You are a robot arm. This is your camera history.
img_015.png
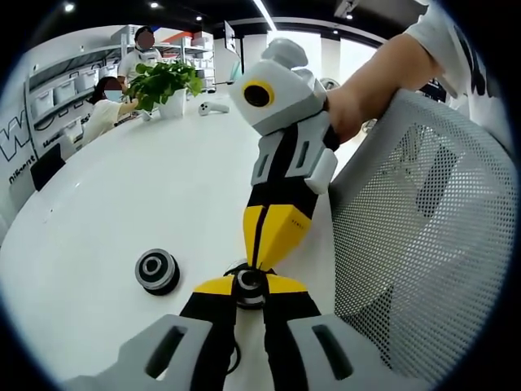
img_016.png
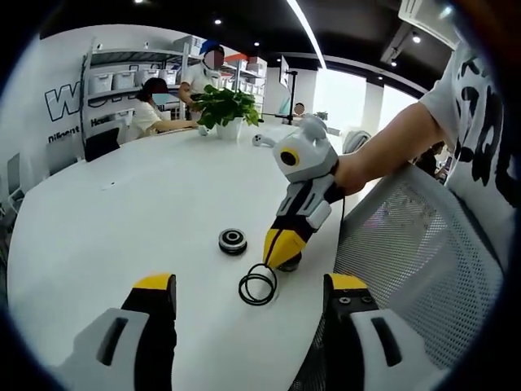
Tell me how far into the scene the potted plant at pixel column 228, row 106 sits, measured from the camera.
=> 749 mm
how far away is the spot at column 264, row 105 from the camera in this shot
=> 4875 mm
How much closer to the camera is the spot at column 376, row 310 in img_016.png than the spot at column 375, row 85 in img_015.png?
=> 89 mm
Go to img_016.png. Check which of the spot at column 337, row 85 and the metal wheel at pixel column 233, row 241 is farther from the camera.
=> the spot at column 337, row 85
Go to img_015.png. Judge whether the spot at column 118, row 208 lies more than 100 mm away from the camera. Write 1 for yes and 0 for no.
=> 1
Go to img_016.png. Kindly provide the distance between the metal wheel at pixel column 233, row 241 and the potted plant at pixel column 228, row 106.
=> 722 mm
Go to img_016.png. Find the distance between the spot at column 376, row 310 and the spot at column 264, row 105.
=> 5662 mm
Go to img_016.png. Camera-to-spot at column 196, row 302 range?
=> 171 mm
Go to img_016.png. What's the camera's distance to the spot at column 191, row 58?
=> 1903 mm
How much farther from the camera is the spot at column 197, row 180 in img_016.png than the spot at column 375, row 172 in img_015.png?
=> 264 mm
